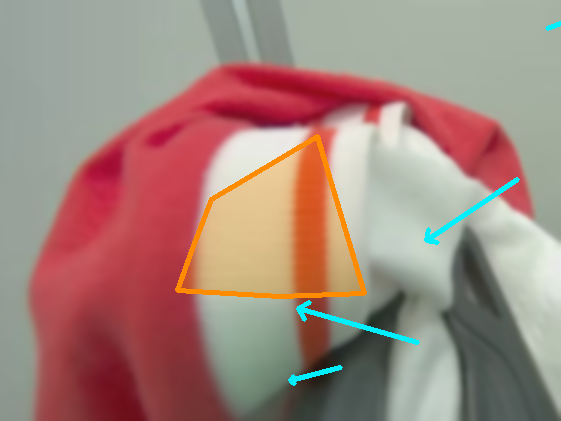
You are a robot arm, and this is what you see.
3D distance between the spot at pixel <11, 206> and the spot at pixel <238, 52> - 29 cm
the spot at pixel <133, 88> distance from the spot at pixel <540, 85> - 56 cm
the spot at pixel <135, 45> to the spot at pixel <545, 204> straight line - 65 cm
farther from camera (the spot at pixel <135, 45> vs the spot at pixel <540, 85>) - The spot at pixel <540, 85>
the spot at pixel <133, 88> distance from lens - 60 cm
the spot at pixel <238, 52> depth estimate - 61 cm
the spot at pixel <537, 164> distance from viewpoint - 76 cm
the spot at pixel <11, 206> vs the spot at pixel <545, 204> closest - The spot at pixel <11, 206>
